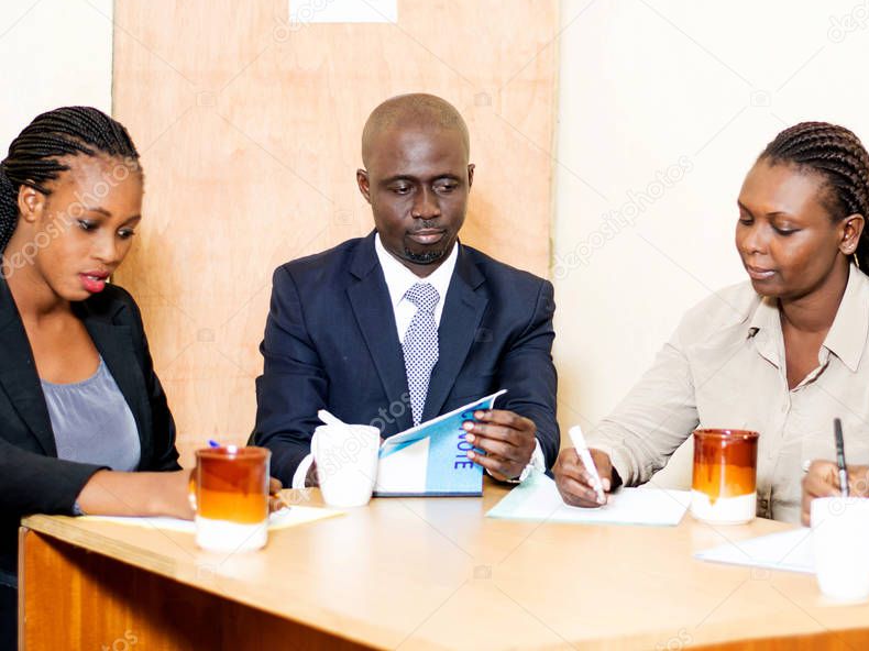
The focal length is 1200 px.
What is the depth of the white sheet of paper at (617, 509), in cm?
202.0
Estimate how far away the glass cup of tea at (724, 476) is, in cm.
190.6
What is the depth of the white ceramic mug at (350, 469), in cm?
200.6
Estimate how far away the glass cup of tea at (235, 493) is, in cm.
166.7
